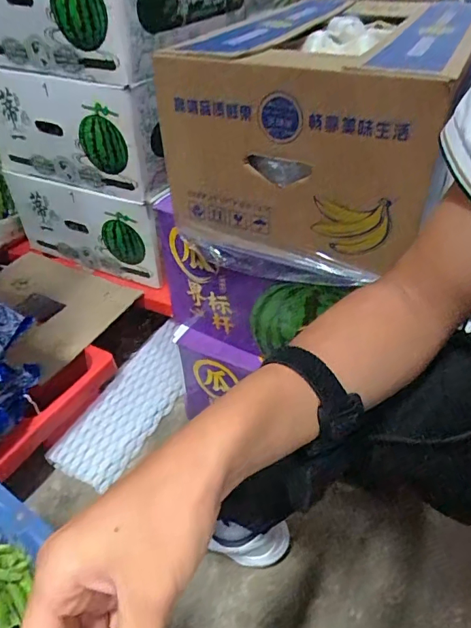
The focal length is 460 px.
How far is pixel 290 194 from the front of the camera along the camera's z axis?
1.787ft

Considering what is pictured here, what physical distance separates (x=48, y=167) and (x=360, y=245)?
0.827m

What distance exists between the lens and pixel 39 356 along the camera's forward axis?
0.964 meters

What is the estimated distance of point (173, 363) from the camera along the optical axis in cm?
109.6

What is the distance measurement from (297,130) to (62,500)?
2.538ft

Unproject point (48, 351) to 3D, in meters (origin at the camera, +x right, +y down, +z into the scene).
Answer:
(-0.397, 0.080, 0.988)

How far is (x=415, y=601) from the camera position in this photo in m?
0.716

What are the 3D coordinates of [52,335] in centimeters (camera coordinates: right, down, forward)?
(-40.4, 4.8, 102.3)

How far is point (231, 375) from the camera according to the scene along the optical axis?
79.9 centimetres

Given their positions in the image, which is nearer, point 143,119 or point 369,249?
point 369,249

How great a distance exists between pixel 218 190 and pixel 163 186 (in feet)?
1.621

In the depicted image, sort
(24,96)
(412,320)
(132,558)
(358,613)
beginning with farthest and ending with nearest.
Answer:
(24,96) > (358,613) > (412,320) > (132,558)

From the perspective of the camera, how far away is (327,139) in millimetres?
483

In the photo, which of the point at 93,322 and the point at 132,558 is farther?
the point at 93,322

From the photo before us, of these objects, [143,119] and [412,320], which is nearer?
[412,320]

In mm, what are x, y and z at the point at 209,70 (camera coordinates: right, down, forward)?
(-27, -263, 501)

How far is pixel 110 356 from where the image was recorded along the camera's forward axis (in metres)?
0.959

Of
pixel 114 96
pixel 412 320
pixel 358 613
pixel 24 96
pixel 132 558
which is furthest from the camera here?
pixel 24 96

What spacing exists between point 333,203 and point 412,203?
0.277 feet

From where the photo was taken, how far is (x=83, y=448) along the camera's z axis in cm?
90.2

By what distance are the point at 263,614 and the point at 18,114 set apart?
1.094m

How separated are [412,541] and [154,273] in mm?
776

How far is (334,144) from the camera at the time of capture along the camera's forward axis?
0.480 m
